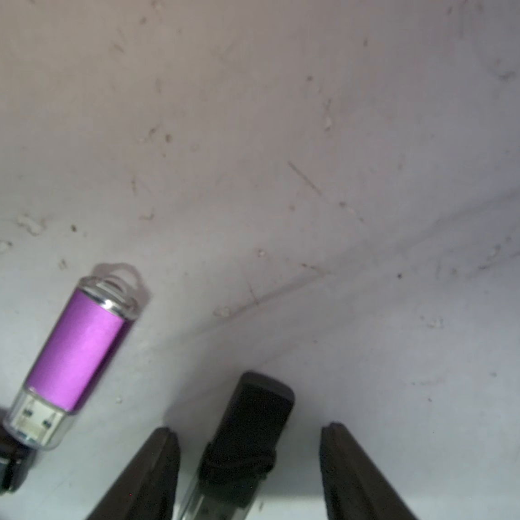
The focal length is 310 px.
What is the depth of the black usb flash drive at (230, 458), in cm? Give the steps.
Real size ≈ 2.1 cm
Endpoints: (206, 446), (267, 476)
Size in pixels = √((267 - 206)² + (476 - 446)²) = 68 px
Distance from the camera = focal length × real size / size in pixels = 310 × 2.1 / 68 = 9.6 cm
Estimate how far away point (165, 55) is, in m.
0.08
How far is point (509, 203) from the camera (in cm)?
8.6
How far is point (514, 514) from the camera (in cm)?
10.6
